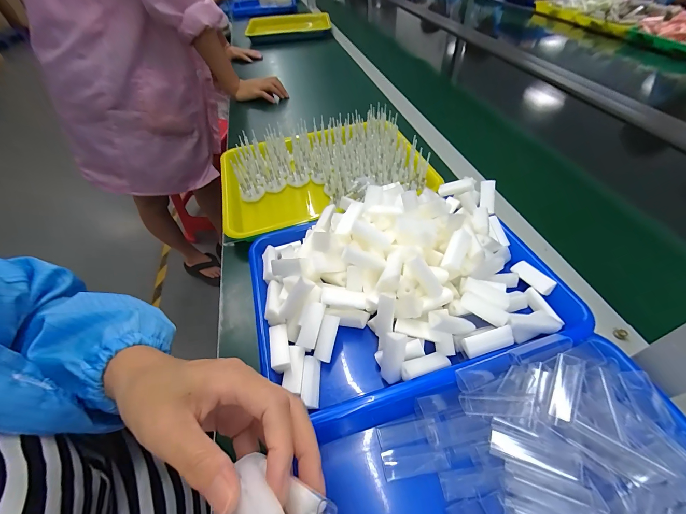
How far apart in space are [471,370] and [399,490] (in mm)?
114

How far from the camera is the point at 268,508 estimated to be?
14.9cm

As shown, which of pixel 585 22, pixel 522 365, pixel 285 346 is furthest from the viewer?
pixel 585 22

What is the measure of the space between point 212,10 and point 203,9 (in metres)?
0.05

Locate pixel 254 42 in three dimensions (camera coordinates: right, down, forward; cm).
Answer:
(-31.7, -76.9, 105.8)

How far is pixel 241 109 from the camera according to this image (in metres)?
0.73

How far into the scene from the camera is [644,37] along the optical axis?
0.87 metres

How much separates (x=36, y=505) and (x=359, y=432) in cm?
21.1

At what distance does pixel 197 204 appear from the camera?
1281 millimetres

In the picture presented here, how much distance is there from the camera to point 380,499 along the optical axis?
23.3 cm

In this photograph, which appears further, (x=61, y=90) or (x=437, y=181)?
(x=61, y=90)

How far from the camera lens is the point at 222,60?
28.55 inches

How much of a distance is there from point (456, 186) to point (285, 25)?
3.498ft

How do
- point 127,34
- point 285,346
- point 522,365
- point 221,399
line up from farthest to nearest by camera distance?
point 127,34, point 285,346, point 522,365, point 221,399

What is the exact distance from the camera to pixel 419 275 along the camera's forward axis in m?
0.32

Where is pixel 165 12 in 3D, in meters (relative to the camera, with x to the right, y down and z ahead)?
(-0.367, -0.507, 0.611)

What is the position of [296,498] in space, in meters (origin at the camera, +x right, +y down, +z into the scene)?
(-0.026, 0.133, 0.163)

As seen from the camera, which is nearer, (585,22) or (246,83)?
(246,83)

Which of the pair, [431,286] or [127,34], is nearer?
[431,286]

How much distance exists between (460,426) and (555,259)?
10.63 inches

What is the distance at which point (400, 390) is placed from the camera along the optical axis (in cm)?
26.0

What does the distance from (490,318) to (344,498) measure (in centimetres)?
20.7

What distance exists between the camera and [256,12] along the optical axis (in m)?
1.21
